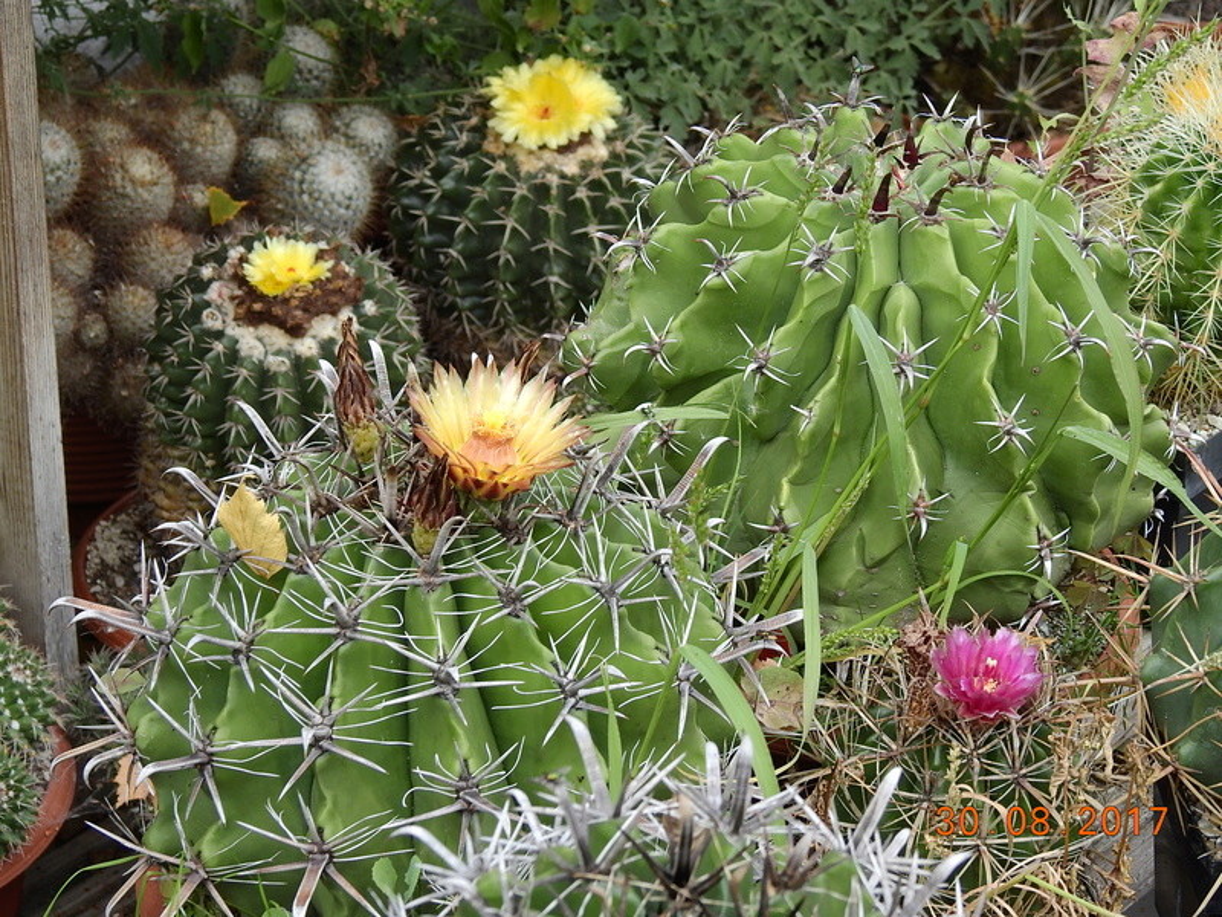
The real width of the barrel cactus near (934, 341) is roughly 18.7cm.
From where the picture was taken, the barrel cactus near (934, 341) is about 61.9cm away.
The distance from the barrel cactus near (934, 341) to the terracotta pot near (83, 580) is 42.2cm.
